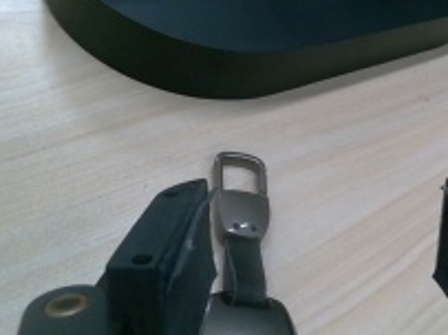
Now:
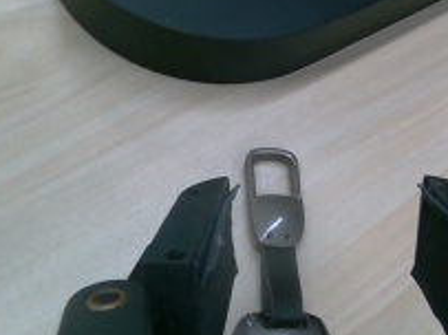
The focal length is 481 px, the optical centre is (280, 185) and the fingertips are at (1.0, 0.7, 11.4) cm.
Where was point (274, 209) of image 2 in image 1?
[241, 203]
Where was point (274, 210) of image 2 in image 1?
[241, 204]
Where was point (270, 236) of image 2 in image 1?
[236, 227]
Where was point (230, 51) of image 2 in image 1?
[208, 61]
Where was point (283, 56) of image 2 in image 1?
[255, 77]
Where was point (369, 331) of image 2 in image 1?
[331, 332]
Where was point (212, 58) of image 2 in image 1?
[188, 69]
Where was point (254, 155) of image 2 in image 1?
[224, 157]
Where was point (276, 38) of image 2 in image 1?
[249, 54]
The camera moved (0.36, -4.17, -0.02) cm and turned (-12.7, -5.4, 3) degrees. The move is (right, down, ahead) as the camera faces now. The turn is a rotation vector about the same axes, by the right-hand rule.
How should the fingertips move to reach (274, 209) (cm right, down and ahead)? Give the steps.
Match in image 1: (241, 203)
Lens distortion: small
With the camera's turn undone = (241, 203) rotated by (12.7, 5.4, -3) degrees = (285, 96)
Parallax in y = 96 - 209 = -113 px
Pixels from centre = 96 - 185 = -89 px
Depth = (focal length * move down - pixels from centre * move ahead) / parallax = (481 * (-4.17) - (-89) * (-0.02)) / (-113) = (-2005.77 - 1.78) / (-113) = -2007.55 / (-113) = 17.8 cm
Right of the camera = (x - centre x) * depth / focal length = (274 - 280) * 17.8 / 481 = -0.2 cm
Down from the camera = (y - centre y) * depth / focal length = (209 - 185) * 17.8 / 481 = 0.9 cm
Offset = (right, down, depth) - fingertips = (-0.2, 0.9, 17.8) - (1.0, 0.7, 11.4) = (-1.2, 0.2, 6.4) cm
Is that point where the fingertips would close? no
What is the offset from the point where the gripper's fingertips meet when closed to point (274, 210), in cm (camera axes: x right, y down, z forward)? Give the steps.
Match in image 1: (241, 204)
Lens distortion: small
With the camera's turn undone = (241, 204) rotated by (12.7, 5.4, -3) degrees = (285, 97)
Parallax in y = 97 - 210 = -113 px
Pixels from centre = 97 - 185 = -88 px
Depth = (focal length * move down - pixels from centre * move ahead) / parallax = (481 * (-4.17) - (-88) * (-0.02)) / (-113) = (-2005.77 - 1.76) / (-113) = -2007.53 / (-113) = 17.8 cm
Right of the camera = (x - centre x) * depth / focal length = (274 - 280) * 17.8 / 481 = -0.2 cm
Down from the camera = (y - centre y) * depth / focal length = (210 - 185) * 17.8 / 481 = 0.9 cm
Offset = (right, down, depth) - fingertips = (-0.2, 0.9, 17.8) - (1.0, 0.7, 11.4) = (-1.2, 0.2, 6.4) cm
Is that point where the fingertips would close? no
